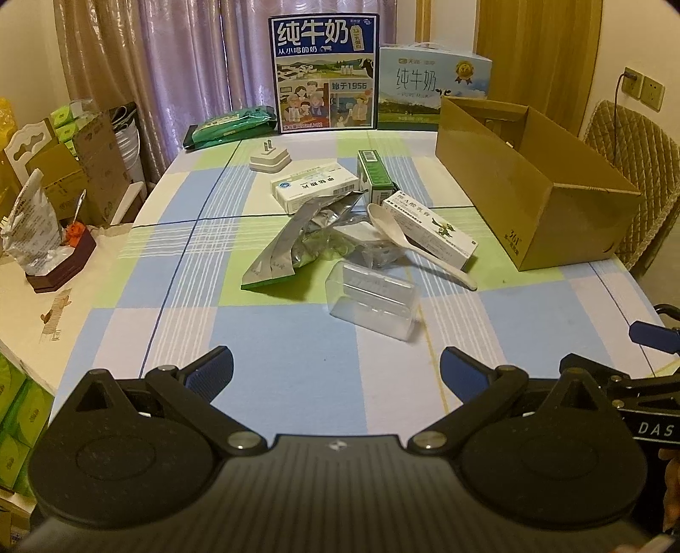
At what distance from the camera does the white medicine box at [313, 187] appear? A rough figure will do. If something is missing from the image, reply "missing".

approximately 46 cm

How far into the scene is pixel [175, 154], counting from the camera? A rough figure will do.

approximately 151 cm

Estimate the camera's range to pixel [356, 231]. A rough figure will do.

approximately 36 cm

Find an open brown cardboard box. Give the pixel, then the depth in cm. If something is missing from the image, reply "missing".

[539, 187], 29 cm

